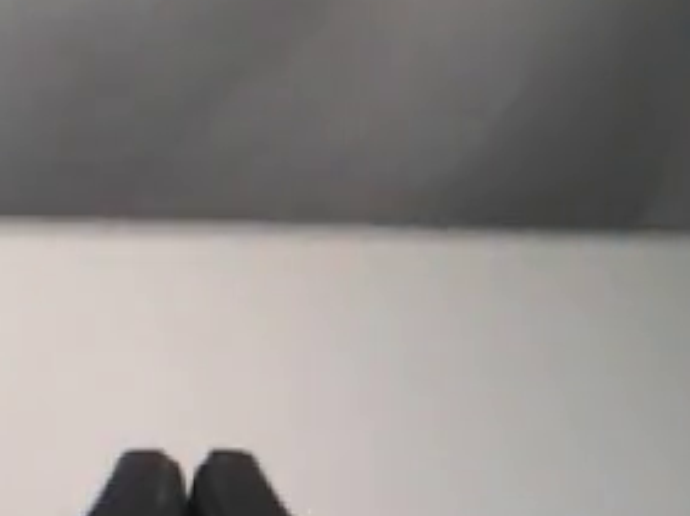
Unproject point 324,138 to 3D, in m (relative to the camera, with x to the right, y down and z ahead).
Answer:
(-0.015, -0.084, 0.852)

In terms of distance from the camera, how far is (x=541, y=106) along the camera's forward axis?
0.852 meters

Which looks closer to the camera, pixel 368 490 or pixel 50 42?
pixel 368 490

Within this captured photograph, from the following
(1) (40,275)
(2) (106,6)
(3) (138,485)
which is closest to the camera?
(3) (138,485)

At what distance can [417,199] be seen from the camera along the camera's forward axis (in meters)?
0.896

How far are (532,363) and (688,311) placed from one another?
0.087 m

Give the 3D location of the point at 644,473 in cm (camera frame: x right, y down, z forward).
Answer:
(12.9, 9.4, 55.5)

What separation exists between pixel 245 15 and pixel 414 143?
161 millimetres

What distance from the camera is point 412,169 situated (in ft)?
2.885

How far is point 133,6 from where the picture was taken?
75.9 centimetres

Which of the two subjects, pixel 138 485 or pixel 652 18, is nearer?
pixel 138 485

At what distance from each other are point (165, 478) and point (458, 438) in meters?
0.461

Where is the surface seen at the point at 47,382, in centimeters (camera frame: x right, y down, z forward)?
(-14.1, 6.0, 56.2)

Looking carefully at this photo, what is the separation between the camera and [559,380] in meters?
0.588

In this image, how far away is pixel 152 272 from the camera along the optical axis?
2.026ft

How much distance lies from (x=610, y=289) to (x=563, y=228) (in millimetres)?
299

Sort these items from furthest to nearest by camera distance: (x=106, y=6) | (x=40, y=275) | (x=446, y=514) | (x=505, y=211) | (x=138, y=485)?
1. (x=505, y=211)
2. (x=106, y=6)
3. (x=40, y=275)
4. (x=446, y=514)
5. (x=138, y=485)

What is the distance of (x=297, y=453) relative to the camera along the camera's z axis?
0.545 meters

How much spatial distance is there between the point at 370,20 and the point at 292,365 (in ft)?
0.969

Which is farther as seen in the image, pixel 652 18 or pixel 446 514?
pixel 652 18

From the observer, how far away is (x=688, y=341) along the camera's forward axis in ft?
2.007

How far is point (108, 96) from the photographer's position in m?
0.807

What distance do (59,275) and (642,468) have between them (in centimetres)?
29.3
